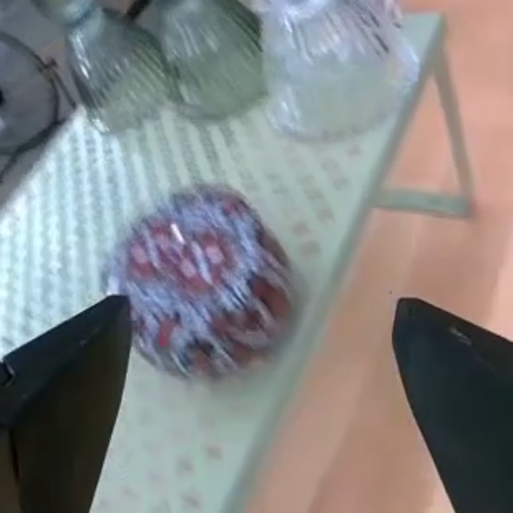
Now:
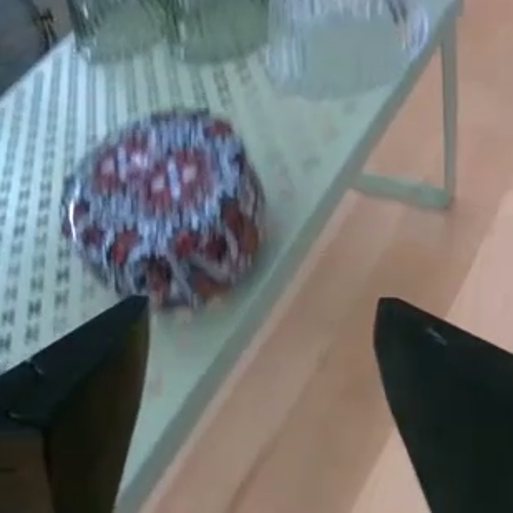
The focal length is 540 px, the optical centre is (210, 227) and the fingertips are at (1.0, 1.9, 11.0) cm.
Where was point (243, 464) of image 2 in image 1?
[307, 498]
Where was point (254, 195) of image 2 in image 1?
[277, 262]
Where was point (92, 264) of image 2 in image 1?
[141, 352]
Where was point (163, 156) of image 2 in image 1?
[188, 241]
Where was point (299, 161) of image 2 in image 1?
[315, 212]
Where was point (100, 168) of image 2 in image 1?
[132, 257]
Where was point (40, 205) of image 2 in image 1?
[81, 283]
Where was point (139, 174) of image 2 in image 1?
[169, 260]
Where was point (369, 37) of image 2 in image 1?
[360, 81]
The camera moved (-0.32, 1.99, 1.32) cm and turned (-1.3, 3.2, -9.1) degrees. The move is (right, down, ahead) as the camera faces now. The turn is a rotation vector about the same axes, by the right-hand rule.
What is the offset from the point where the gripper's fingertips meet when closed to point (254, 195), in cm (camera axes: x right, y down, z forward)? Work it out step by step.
In image 1: (277, 262)
Lens distortion: small
Without the rotation = (277, 262) rotated by (1.3, -3.2, 9.1) degrees = (241, 257)
Disparity in y = 257 − 195 = 62 px
Pixels from centre = 257 − 227 = 30 px
Depth = (focal length × move down − pixels from centre × move ahead) / disparity = (540 × 1.99 − 30 × 1.32) / 62 = (1074.6 − 39.6) / 62 = 1035 / 62 = 16.7 cm
Right of the camera = (x − centre x) × depth / focal length = (254 − 210) × 16.7 / 540 = 1.4 cm
Down from the camera = (y − centre y) × depth / focal length = (195 − 227) × 16.7 / 540 = -1.0 cm
From the fingertips = (right, down, depth) − fingertips = (1.4, -1.0, 16.7) − (1.0, 1.9, 11.0) = (0.4, -2.9, 5.7) cm
Between the fingers? no
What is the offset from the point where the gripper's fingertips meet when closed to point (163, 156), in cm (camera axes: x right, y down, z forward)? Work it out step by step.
In image 1: (188, 241)
Lens distortion: small
Without the rotation = (188, 241) rotated by (1.3, -3.2, 9.1) degrees = (157, 223)
Disparity in y = 223 − 156 = 67 px
Pixels from centre = 223 − 227 = -4 px
Depth = (focal length × move down − pixels from centre × move ahead) / disparity = (540 × 1.99 − (-4) × 1.32) / 67 = (1074.6 − (-5.28)) / 67 = 1079.88 / 67 = 16.1 cm
Right of the camera = (x − centre x) × depth / focal length = (163 − 210) × 16.1 / 540 = -1.4 cm
Down from the camera = (y − centre y) × depth / focal length = (156 − 227) × 16.1 / 540 = -2.1 cm
From the fingertips = (right, down, depth) − fingertips = (-1.4, -2.1, 16.1) − (1.0, 1.9, 11.0) = (-2.4, -4.0, 5.1) cm
Between the fingers? no
